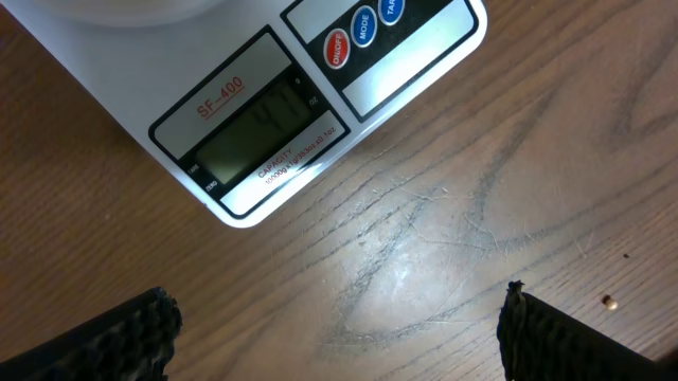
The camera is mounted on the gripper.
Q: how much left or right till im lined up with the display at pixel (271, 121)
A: 0.030 m left
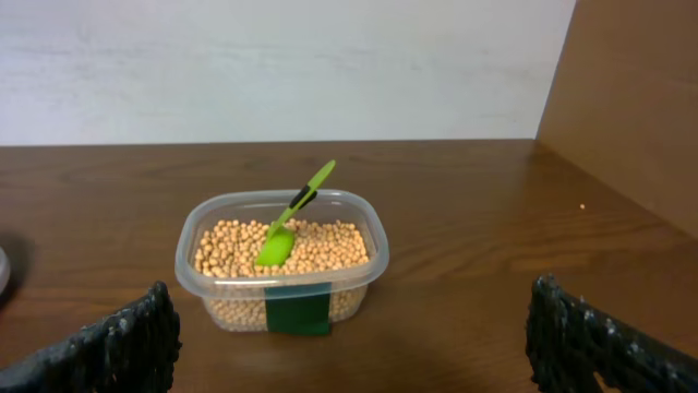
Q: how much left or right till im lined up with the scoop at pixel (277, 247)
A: 0.059 m left
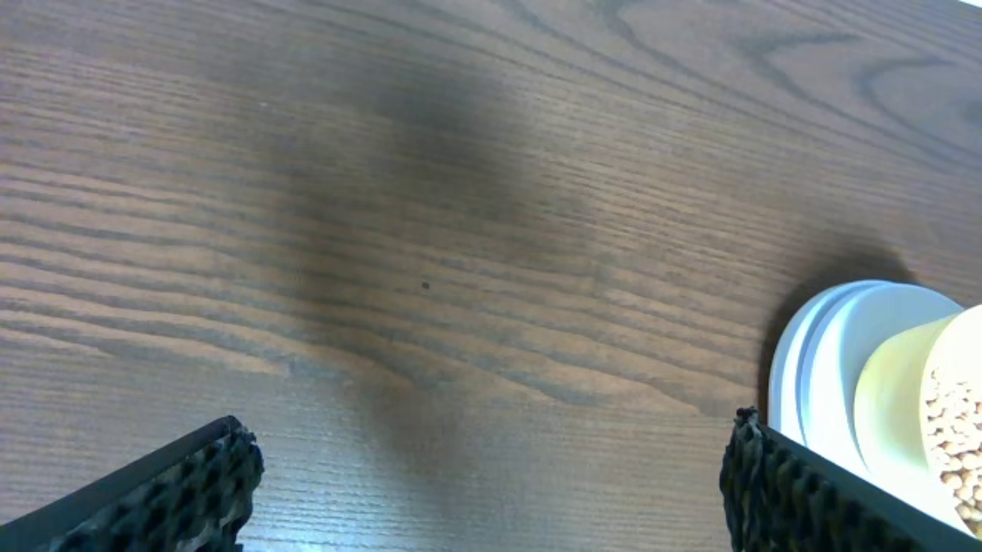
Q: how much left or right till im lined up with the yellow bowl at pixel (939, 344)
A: 0.204 m right
